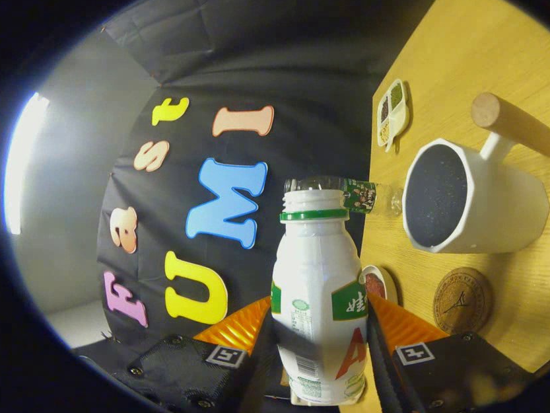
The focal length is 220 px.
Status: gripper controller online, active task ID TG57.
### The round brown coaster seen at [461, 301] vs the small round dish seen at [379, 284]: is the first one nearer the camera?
Yes.

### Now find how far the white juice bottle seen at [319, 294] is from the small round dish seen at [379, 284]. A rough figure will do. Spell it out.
Twenty-five centimetres.

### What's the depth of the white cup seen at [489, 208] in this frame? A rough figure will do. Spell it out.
Six centimetres.

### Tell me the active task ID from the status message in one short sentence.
The active task ID is TG57.

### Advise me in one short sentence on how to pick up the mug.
Grasp it by its wooden handle and keep it level in case there is something inside.

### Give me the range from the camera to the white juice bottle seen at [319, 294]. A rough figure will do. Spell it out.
Nine centimetres.

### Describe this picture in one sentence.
A gripper with orange fingers holds a white bottle near a wooden table with a mug, a coaster and small dishes, while colourful letters spell out words on a black cloth.

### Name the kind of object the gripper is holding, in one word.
Bottle

